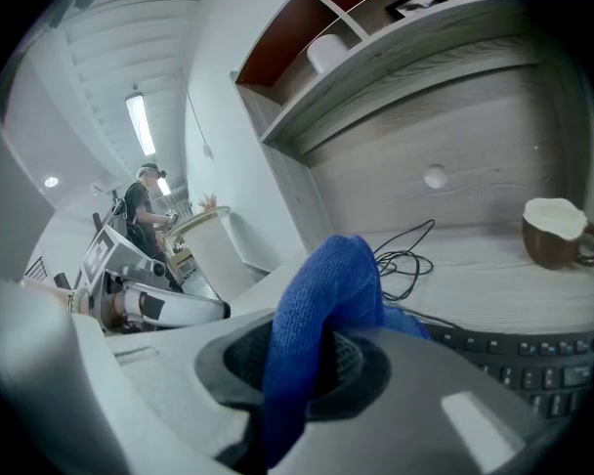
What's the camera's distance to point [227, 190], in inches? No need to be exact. 46 in.
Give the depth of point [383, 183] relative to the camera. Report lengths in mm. 311 mm.
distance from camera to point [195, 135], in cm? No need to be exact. 122 cm.
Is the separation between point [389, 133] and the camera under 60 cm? Yes.
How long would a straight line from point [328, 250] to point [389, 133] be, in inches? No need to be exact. 13 in.
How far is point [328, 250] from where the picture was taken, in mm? 98 mm.
